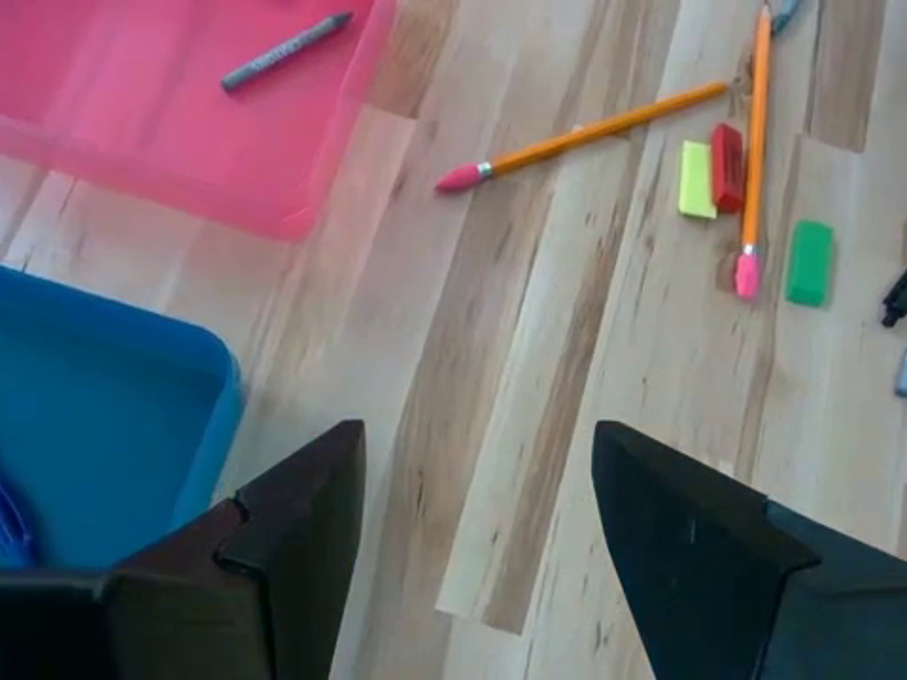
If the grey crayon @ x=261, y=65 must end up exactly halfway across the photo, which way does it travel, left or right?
right
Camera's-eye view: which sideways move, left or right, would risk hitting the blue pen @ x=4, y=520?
left
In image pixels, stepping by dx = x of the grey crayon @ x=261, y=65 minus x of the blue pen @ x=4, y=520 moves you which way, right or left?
right
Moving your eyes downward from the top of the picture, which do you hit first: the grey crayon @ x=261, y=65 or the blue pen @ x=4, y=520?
the grey crayon
